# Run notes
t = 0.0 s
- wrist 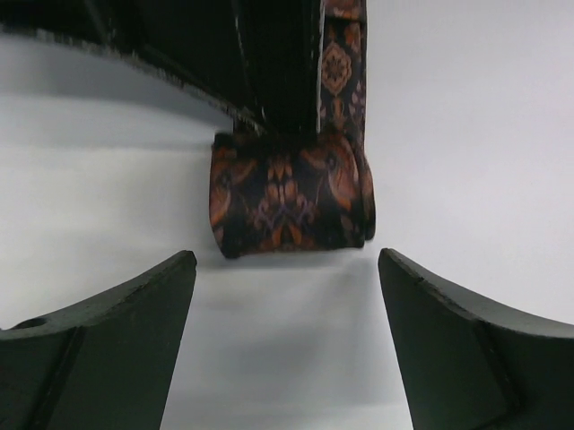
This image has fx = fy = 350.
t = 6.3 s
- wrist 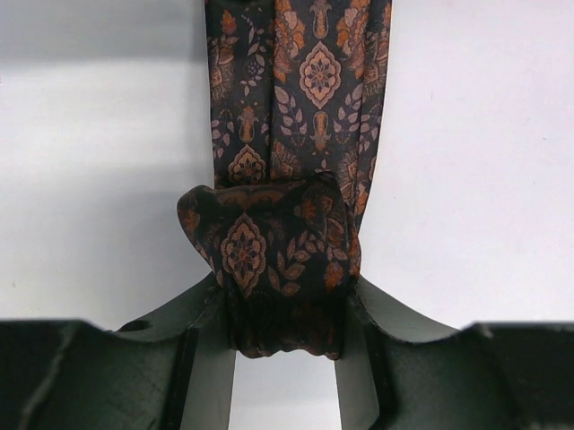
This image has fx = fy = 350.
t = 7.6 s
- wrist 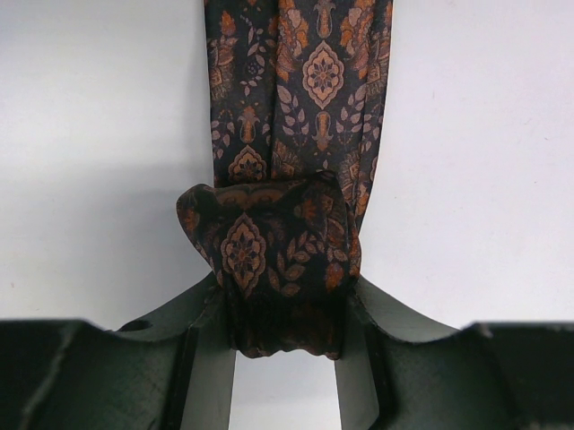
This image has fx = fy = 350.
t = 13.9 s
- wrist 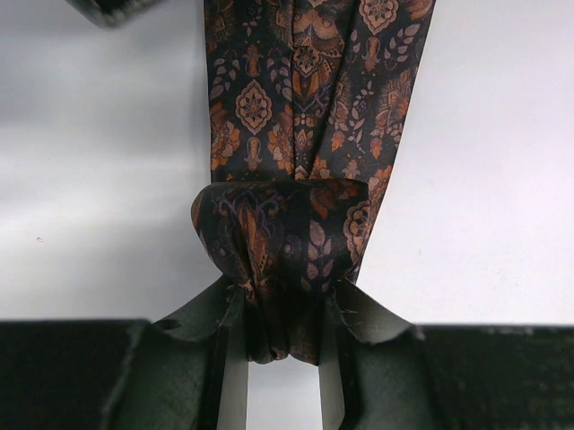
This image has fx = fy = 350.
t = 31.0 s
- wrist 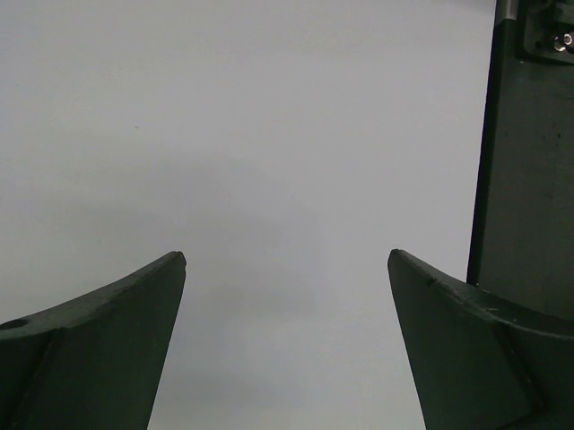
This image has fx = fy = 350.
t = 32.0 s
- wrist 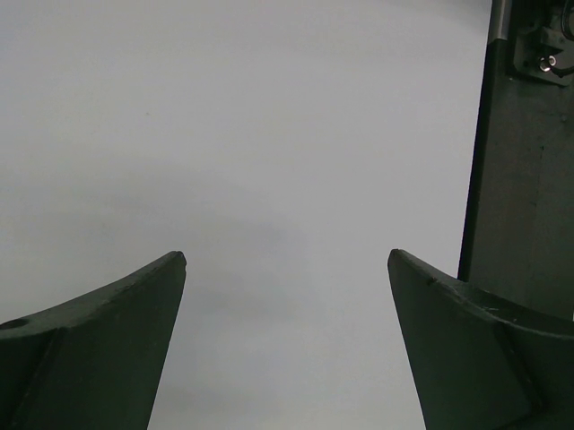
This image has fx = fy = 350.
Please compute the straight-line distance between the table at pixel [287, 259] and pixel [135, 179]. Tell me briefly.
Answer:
That's roughly 132mm.
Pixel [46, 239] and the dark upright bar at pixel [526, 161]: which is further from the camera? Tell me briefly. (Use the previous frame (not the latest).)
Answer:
The dark upright bar at pixel [526, 161] is the farther one.
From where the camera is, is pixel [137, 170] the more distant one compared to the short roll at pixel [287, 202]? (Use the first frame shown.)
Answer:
Yes
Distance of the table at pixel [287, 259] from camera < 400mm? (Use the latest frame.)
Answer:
Yes
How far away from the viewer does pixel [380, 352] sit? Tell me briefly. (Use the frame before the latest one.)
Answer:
Looks like 281mm.
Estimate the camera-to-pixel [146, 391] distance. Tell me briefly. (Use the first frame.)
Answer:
Looks like 100mm.
